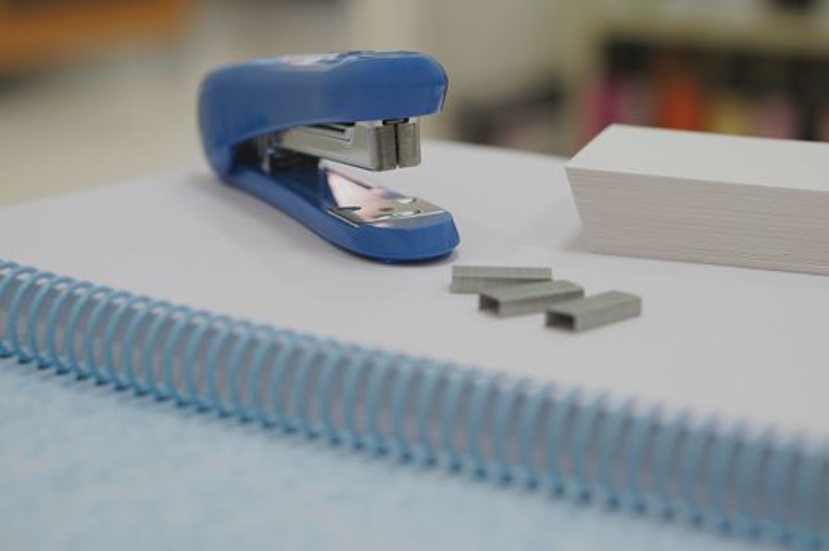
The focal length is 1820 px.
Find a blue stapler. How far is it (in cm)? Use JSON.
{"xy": [337, 128], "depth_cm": 49.7}
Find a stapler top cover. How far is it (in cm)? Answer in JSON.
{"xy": [312, 96], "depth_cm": 49.1}
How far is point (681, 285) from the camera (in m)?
0.465
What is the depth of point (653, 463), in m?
0.384
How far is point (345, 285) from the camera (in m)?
0.465
